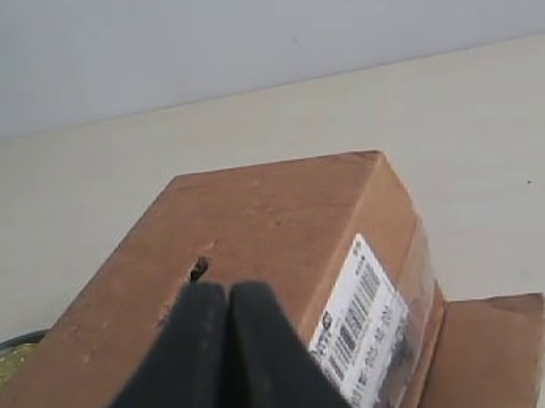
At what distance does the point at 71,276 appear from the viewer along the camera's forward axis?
634mm

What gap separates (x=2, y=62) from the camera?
932mm

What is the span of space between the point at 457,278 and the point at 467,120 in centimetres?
18.7

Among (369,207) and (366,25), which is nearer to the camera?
(369,207)

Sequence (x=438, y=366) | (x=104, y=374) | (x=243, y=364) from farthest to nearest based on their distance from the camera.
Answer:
(x=438, y=366) → (x=104, y=374) → (x=243, y=364)

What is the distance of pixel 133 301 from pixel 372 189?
12.3cm

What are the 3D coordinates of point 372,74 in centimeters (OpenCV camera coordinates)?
(9.7, -12.5, 74.8)

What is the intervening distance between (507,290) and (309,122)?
312 millimetres

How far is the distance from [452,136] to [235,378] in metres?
0.52

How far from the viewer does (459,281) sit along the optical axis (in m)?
0.46

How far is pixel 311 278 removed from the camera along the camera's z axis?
1.062ft

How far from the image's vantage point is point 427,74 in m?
0.70

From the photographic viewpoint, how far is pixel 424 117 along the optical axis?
63.8 cm

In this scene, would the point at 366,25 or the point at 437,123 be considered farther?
the point at 366,25

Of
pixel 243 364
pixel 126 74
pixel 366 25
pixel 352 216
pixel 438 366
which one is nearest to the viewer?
pixel 243 364

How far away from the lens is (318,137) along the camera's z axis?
677 mm

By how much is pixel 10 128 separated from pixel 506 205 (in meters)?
0.71

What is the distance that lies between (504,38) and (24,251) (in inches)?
18.65

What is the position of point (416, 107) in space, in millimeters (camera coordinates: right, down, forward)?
(121, -81, 658)

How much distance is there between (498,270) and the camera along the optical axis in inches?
17.95

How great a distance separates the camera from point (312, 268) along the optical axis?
1.077ft

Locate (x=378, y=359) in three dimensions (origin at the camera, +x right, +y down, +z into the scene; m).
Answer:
(0.044, 0.065, 0.341)

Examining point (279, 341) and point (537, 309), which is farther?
point (537, 309)
